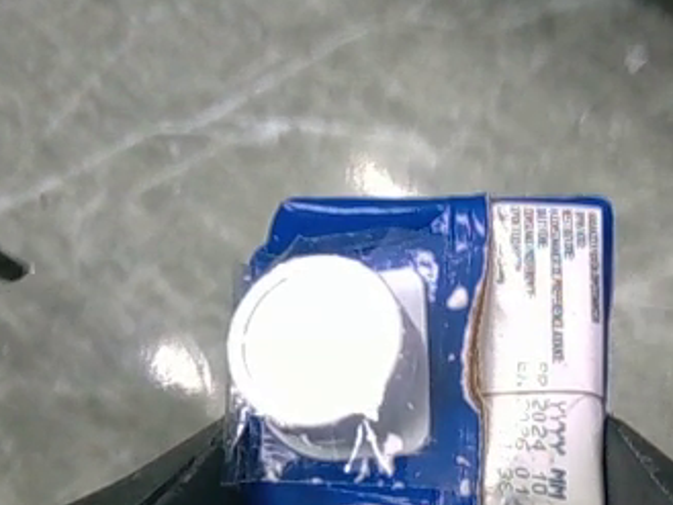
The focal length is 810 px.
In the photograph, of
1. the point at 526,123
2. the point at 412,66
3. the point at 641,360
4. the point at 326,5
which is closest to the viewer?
the point at 641,360

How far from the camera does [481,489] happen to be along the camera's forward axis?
4.82 inches

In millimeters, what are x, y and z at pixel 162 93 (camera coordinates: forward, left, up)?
(470, 94, 86)

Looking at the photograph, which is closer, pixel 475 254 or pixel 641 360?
pixel 475 254

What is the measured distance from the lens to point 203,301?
0.417 m

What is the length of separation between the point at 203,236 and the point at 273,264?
28.9 centimetres

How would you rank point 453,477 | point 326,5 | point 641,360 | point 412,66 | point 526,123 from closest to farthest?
point 453,477 → point 641,360 → point 526,123 → point 412,66 → point 326,5

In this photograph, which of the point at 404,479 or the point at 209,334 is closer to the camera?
the point at 404,479

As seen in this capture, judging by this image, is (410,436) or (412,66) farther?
(412,66)

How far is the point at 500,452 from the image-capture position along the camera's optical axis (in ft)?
0.408

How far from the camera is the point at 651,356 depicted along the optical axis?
0.338 m

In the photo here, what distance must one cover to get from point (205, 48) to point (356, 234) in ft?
1.149

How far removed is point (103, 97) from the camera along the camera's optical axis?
48.1cm

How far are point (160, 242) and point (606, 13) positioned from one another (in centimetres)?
25.6

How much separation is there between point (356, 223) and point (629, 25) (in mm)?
307

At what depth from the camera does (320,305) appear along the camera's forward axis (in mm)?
130

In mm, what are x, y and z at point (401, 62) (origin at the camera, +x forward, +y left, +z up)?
(429, -35, 98)

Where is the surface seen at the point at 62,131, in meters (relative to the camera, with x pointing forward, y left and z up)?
(0.482, 0.151, 0.066)

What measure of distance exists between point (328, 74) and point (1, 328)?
0.218m

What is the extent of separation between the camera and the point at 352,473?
0.413 feet

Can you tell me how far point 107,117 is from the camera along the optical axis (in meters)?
0.476

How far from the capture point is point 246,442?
0.134m
